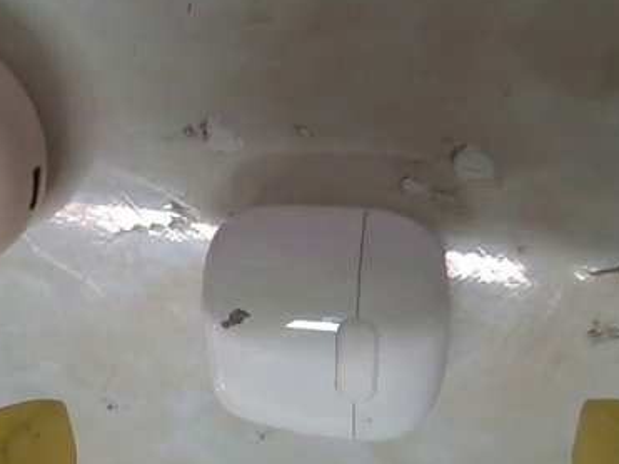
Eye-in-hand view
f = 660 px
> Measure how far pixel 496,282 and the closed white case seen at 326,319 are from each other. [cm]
3.8
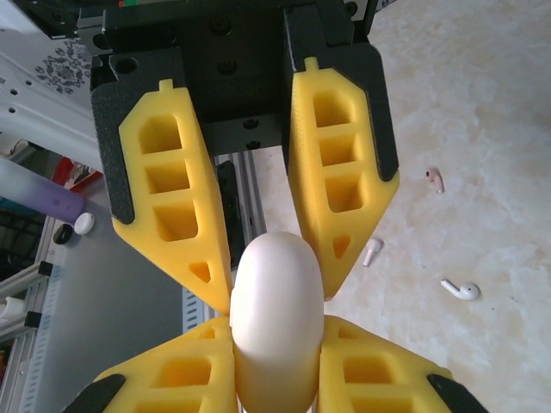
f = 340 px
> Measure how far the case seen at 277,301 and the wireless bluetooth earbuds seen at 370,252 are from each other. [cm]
34.0
